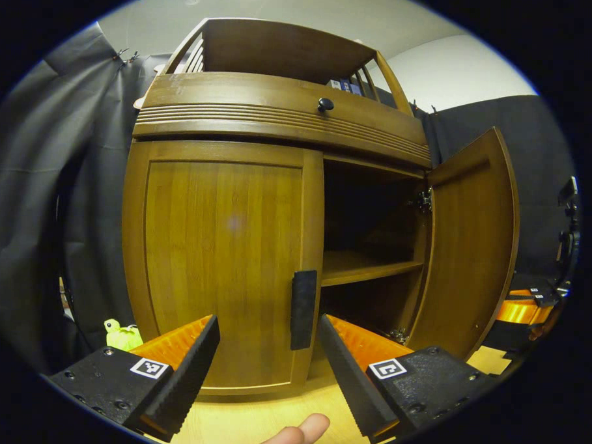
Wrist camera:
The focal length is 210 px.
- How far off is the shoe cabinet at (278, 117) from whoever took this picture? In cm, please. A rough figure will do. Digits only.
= 26
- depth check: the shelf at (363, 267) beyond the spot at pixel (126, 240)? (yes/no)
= yes
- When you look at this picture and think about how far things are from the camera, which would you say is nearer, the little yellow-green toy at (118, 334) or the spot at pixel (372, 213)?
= little yellow-green toy at (118, 334)
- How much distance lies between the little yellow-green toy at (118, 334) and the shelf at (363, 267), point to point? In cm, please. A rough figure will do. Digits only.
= 53
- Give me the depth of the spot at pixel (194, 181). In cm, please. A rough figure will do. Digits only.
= 22
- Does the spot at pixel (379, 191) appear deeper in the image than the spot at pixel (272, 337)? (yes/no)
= yes
